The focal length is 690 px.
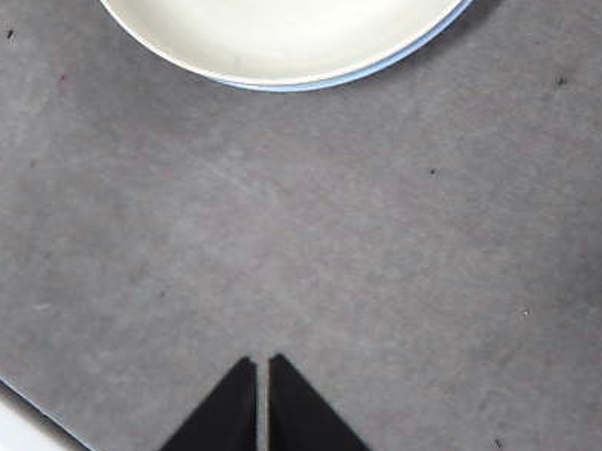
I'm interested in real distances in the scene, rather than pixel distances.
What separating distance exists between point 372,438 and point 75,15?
258 mm

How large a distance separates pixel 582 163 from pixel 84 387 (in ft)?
0.81

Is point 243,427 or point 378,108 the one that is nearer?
point 243,427

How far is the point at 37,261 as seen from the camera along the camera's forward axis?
1.125ft

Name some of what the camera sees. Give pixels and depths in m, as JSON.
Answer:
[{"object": "table", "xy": [491, 278], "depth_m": 0.297}]

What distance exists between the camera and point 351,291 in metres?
0.31

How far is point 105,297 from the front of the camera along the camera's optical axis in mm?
333

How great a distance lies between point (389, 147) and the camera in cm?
31.4

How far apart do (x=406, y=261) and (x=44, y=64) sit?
0.703 feet

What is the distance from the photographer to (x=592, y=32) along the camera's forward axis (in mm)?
302

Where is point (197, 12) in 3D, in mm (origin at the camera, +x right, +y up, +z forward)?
(-51, 104, 333)

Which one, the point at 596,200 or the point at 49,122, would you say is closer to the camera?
the point at 596,200

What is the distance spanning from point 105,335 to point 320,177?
5.10 inches

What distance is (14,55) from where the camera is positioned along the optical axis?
1.185 ft

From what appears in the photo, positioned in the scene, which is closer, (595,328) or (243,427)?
(243,427)

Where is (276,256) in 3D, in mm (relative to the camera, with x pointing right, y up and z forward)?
(-11, -15, 319)

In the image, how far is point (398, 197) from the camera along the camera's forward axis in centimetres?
31.0

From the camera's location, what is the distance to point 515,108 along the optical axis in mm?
304
